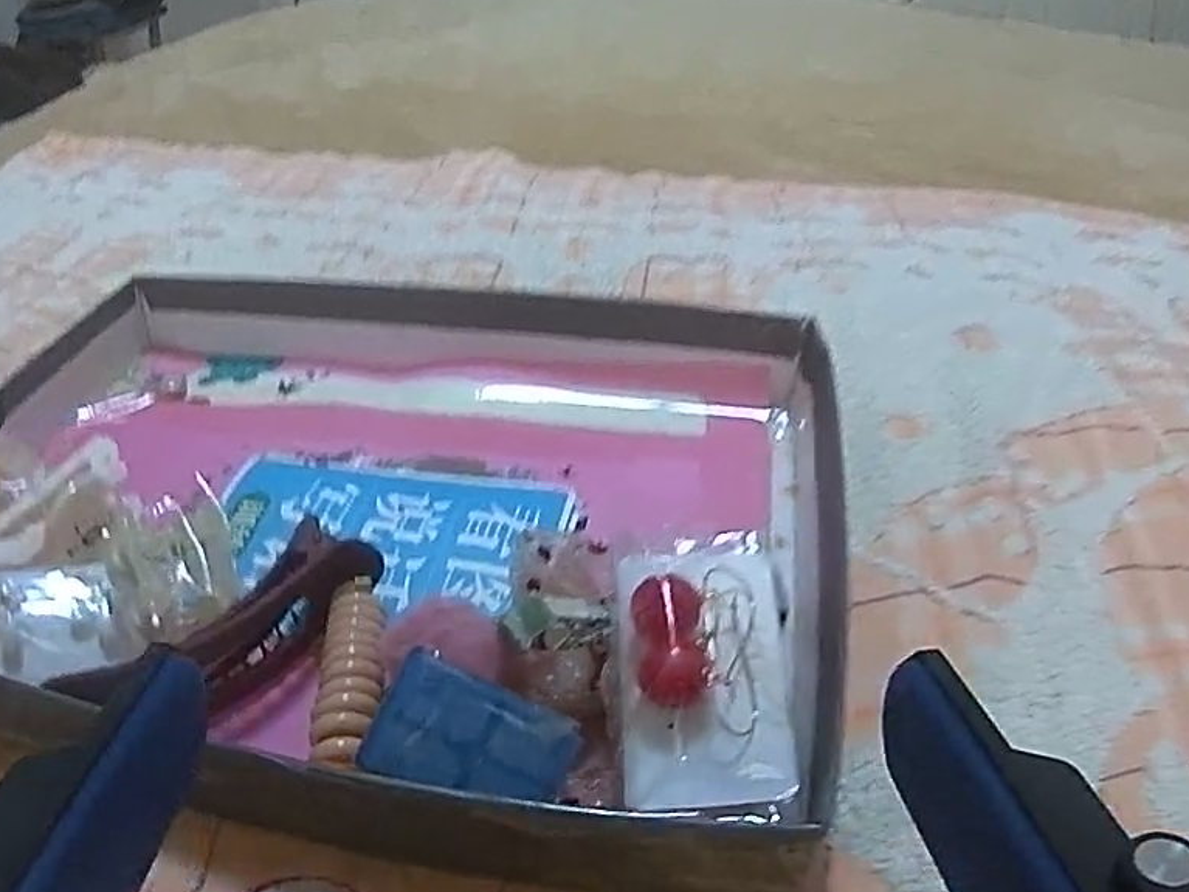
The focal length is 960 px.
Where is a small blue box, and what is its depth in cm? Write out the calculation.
Position in the image: (445, 729)
Opposite edges: (381, 702), (558, 789)
Apparent size = sqrt((558 - 381)**2 + (789 - 702)**2) = 197 px
Real size ~ 4.3 cm
Depth = focal length * real size / apparent size = 960 * 4.3 / 197 = 21.0 cm
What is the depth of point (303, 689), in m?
0.253
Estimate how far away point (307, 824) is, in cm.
20.6
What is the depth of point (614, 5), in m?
1.372
